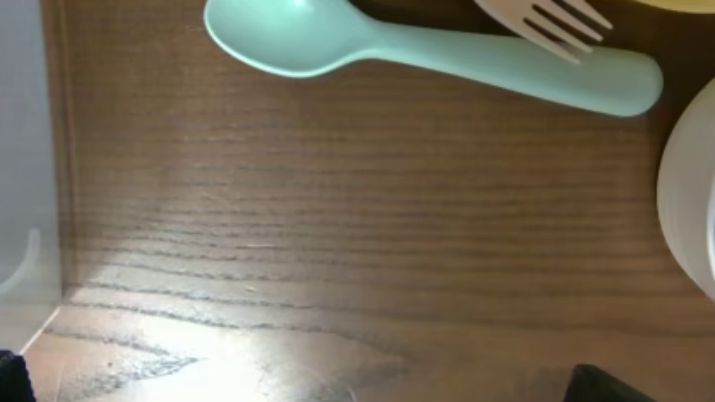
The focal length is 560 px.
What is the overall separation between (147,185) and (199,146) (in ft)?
0.083

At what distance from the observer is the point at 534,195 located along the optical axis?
0.711 ft

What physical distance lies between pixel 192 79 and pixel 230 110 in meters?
0.018

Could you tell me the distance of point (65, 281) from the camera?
0.681 feet

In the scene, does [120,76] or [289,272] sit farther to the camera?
[289,272]

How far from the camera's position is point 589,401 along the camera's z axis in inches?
3.63

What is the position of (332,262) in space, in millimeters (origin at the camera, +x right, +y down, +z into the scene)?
(-10, 24, 215)

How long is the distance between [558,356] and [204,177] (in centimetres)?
15.6

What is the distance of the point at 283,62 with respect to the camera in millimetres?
191

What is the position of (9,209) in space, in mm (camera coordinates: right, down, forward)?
(-134, 3, 198)

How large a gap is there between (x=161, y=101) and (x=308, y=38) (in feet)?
0.193

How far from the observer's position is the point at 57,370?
0.214 metres

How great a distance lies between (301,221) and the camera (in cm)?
21.1

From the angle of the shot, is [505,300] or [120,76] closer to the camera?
[120,76]

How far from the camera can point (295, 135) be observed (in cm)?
20.5

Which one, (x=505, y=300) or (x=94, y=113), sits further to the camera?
(x=505, y=300)

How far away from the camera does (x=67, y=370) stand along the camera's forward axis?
0.704ft

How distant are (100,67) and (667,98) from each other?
0.676ft

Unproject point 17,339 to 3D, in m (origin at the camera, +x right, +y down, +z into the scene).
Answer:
(-0.137, 0.056, 0.209)

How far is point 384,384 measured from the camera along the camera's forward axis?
22.7 centimetres

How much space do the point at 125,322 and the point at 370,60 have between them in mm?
139
